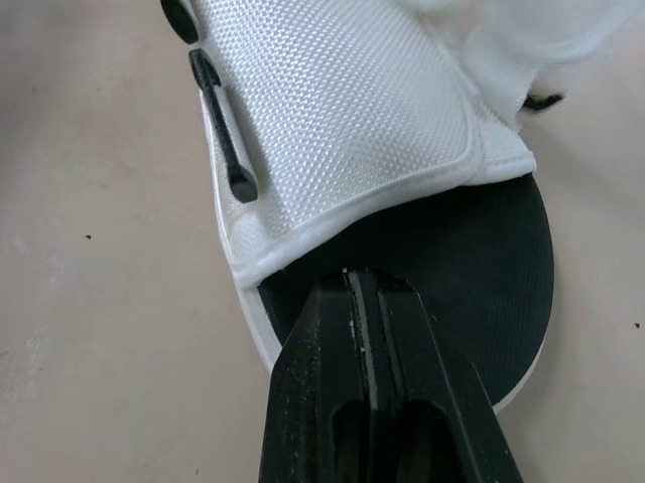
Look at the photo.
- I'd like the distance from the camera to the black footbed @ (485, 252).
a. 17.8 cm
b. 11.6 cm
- b. 11.6 cm
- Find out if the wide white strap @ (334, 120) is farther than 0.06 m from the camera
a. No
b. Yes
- b. Yes
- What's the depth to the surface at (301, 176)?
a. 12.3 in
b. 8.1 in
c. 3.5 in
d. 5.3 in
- c. 3.5 in
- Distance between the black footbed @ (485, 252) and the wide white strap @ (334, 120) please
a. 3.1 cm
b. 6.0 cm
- b. 6.0 cm
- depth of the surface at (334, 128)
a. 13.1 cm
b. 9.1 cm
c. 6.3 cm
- b. 9.1 cm
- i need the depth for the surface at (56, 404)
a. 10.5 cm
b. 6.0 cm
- a. 10.5 cm
